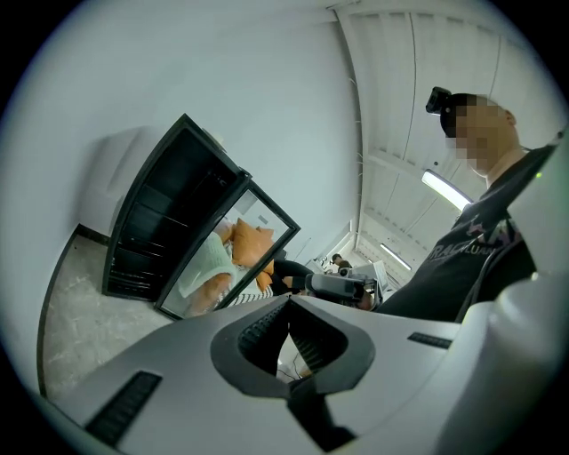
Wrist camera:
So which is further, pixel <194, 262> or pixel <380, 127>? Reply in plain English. Pixel <380, 127> sits farther back.
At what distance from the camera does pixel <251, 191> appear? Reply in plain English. Its depth is about 61.6 centimetres.
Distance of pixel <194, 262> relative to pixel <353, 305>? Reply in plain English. Best guess: 88.0 centimetres.
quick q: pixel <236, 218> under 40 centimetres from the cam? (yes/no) No.
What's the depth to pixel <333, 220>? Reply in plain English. Approximately 292.3 centimetres.
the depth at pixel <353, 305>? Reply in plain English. Around 19.6 centimetres.
